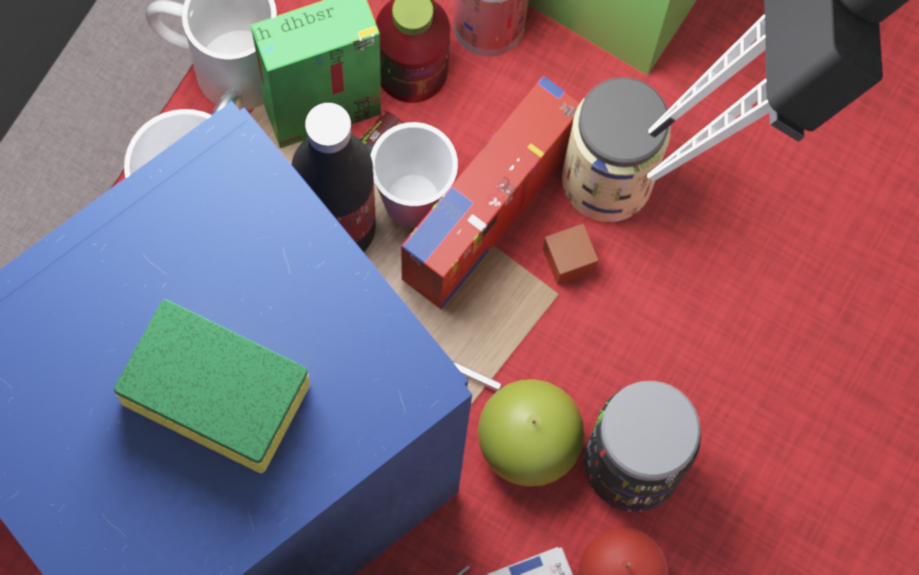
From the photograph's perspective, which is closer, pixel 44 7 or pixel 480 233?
pixel 480 233

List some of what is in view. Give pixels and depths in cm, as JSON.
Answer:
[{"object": "sponge", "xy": [212, 385], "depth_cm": 127.3}, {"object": "mug", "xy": [219, 37], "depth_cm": 172.2}]

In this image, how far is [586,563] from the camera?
1574 millimetres

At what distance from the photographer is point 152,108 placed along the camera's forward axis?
2350 mm

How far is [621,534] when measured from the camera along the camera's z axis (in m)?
1.575

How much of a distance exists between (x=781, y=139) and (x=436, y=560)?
1.434ft

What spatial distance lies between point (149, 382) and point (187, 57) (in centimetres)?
114.3

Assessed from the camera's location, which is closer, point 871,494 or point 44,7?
point 871,494

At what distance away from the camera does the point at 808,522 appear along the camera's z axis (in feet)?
5.357

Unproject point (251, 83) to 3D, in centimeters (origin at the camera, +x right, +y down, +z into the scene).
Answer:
(-16.1, -15.8, 166.0)

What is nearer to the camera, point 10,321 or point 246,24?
point 10,321

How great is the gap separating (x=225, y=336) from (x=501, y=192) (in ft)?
1.230

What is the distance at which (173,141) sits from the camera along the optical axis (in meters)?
1.677

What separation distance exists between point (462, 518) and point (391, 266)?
0.206 metres

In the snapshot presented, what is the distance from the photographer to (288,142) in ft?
5.561

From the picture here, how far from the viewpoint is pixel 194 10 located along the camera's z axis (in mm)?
1640

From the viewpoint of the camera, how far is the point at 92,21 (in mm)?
2376

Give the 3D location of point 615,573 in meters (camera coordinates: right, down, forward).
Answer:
(0.114, 0.207, 1.559)
